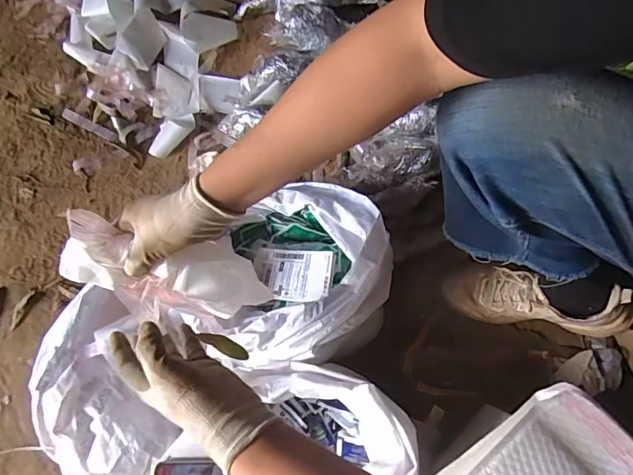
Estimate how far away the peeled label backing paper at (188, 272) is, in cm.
47.9
